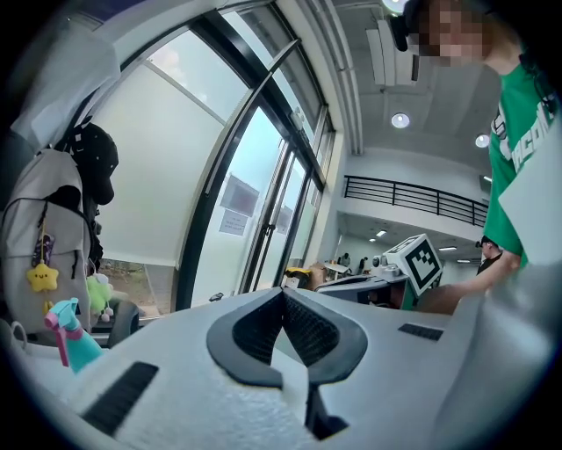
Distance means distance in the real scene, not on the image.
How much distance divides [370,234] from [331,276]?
406.8 centimetres

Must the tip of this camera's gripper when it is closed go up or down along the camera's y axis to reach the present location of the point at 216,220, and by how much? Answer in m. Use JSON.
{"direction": "up", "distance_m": 0.075}

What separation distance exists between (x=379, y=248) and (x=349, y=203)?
3324mm

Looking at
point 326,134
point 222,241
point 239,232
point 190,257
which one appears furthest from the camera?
point 326,134

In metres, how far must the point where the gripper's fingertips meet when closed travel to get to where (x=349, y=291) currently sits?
0.103

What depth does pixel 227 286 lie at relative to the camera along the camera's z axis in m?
1.344

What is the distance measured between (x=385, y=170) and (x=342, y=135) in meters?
1.913

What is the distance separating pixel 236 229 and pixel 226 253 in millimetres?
263

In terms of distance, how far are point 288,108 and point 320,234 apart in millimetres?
2483

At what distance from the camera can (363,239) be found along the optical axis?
5.640m

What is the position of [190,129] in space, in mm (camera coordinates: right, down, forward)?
(-668, -686, 742)

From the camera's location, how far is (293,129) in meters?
1.630

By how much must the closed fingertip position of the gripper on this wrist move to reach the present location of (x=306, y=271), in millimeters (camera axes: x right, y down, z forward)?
(451, 835, 2206)

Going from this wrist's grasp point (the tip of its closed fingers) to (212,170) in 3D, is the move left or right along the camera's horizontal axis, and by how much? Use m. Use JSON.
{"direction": "left", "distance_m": 0.519}

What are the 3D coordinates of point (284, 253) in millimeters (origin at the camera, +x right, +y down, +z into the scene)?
(68, 521, 2188)

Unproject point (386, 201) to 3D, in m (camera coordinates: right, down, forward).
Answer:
(3.269, -0.648, 3.430)

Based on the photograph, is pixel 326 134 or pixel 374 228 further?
pixel 374 228

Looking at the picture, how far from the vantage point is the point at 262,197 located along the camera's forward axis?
60.03 inches

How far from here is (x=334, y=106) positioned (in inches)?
105.96

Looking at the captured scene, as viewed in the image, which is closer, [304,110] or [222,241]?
[222,241]

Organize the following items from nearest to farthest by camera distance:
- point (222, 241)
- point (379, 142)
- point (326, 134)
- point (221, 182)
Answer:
1. point (221, 182)
2. point (222, 241)
3. point (326, 134)
4. point (379, 142)

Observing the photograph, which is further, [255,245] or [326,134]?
[326,134]

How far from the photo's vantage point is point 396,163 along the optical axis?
11.446ft

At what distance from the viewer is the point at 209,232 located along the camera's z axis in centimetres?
105.4

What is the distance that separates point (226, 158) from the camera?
0.978 metres

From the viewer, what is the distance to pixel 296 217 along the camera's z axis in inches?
89.06

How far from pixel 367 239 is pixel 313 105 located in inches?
226.23
